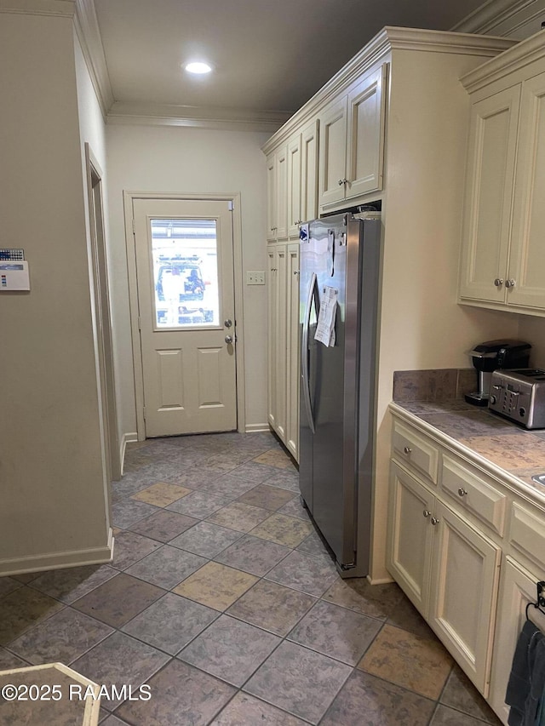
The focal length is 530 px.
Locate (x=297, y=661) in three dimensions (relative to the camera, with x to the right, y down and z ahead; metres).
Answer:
(0.10, 1.14, 2.00)

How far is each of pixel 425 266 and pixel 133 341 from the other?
2.71 metres

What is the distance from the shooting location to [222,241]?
14.2 ft

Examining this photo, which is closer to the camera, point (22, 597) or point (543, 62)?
point (543, 62)

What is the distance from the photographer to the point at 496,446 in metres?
1.81

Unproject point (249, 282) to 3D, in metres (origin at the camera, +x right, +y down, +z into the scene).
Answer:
(-0.20, -0.68, 4.43)

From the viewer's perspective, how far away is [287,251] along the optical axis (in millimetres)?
3672

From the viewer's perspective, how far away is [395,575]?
238 cm

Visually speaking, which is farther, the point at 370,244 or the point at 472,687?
the point at 370,244

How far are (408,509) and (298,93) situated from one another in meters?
2.96

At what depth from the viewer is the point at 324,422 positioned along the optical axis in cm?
262

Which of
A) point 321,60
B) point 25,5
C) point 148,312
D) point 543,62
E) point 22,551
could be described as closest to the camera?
point 543,62

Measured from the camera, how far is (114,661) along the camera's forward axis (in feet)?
6.59

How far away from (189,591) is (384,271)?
1693 mm

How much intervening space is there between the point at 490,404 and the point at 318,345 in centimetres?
85

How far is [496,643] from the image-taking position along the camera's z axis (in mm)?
1647

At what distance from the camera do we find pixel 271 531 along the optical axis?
2.96 meters

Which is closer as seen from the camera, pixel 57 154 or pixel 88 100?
pixel 57 154

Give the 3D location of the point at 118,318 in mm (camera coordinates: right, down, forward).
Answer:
(-1235, -356, 4234)

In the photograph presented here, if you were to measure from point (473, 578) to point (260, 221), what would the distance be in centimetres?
330

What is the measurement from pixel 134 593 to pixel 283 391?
75.9 inches

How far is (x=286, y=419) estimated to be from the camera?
13.0ft

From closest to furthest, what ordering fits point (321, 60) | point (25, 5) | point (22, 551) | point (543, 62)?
1. point (543, 62)
2. point (25, 5)
3. point (22, 551)
4. point (321, 60)
